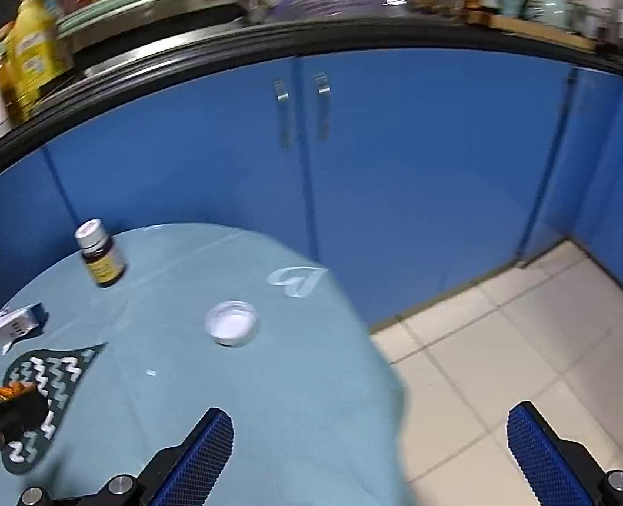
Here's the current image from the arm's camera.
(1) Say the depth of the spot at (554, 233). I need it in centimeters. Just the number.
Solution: 112.2
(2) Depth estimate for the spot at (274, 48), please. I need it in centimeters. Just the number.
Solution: 45.2
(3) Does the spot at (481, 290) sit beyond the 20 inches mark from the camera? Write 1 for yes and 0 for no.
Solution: 1
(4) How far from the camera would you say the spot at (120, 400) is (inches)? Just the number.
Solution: 10.0
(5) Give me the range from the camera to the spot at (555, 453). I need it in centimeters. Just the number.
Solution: 6.4
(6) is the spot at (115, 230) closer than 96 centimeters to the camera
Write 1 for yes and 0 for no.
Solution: 1
